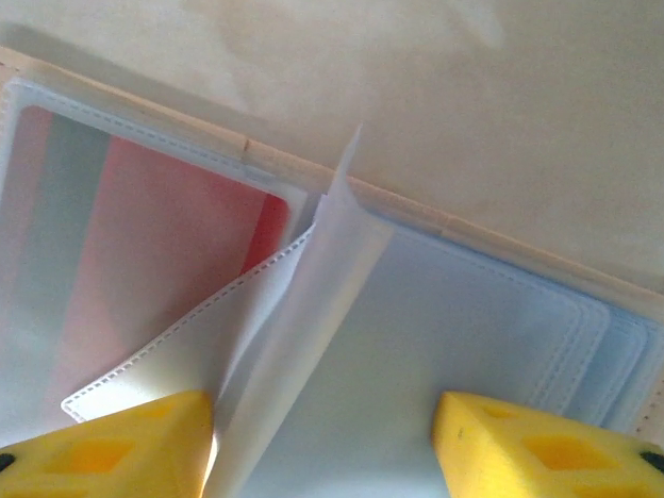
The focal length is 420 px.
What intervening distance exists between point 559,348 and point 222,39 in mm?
95

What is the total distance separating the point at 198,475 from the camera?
82 millimetres

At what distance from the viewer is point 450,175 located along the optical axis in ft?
0.286

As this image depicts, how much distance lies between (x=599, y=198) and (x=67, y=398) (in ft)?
0.399

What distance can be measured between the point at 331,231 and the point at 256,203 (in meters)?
0.016

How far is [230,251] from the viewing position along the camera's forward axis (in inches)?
3.29

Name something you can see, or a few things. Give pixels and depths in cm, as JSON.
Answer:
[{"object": "holder", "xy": [488, 312], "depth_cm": 8.5}]

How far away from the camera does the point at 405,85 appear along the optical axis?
8.5cm

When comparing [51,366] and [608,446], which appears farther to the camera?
[51,366]

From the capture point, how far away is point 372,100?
0.086 metres

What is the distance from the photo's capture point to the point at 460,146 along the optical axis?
0.086 m

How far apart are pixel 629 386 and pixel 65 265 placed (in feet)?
0.405

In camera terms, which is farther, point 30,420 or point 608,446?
point 30,420

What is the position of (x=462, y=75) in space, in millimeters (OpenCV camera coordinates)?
(26, -35, 84)

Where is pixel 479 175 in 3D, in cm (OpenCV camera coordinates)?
(3.1, -1.5, 8.7)

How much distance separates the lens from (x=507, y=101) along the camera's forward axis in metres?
0.084

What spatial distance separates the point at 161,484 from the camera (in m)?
0.065
